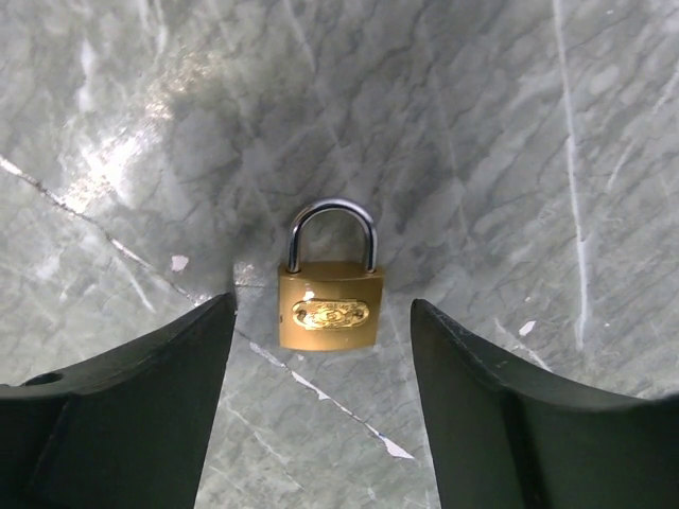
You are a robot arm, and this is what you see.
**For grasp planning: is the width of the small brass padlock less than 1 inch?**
no

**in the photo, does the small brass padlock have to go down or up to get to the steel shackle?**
up

